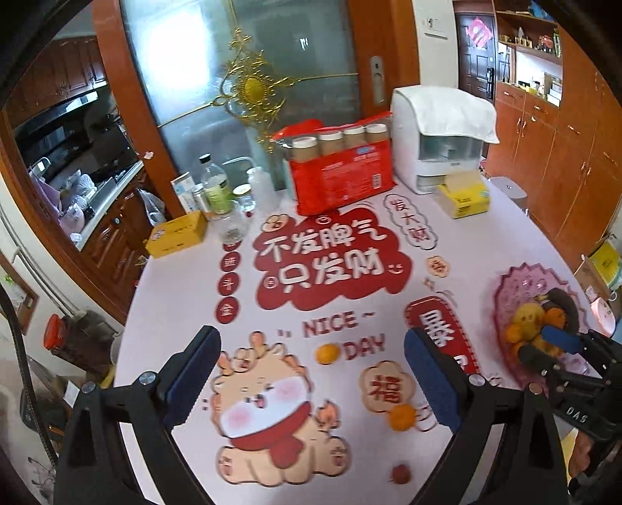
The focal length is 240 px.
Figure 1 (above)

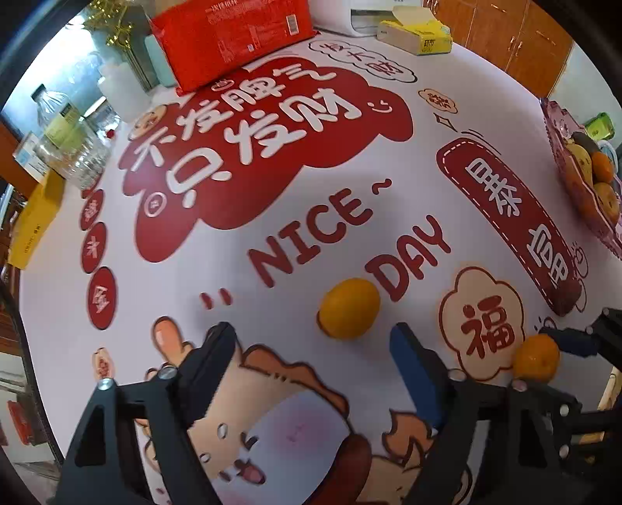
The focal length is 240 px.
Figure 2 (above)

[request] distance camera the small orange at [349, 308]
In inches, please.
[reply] approximately 5 inches
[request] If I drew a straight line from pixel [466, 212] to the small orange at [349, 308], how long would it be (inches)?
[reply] approximately 5 inches
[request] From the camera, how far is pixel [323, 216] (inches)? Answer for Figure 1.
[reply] approximately 23 inches
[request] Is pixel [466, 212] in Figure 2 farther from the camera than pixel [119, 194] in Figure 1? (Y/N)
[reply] N
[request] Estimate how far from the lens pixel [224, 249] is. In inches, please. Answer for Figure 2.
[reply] approximately 7 inches
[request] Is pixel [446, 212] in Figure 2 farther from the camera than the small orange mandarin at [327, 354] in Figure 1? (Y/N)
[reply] N
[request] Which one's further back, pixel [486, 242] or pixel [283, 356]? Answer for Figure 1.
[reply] pixel [486, 242]
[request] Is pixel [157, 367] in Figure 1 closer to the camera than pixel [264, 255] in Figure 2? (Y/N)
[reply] N
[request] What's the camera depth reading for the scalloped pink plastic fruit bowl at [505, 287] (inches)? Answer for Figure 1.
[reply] approximately 12 inches
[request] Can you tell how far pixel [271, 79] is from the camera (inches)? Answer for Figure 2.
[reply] approximately 10 inches
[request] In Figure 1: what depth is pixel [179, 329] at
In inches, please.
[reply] approximately 17 inches
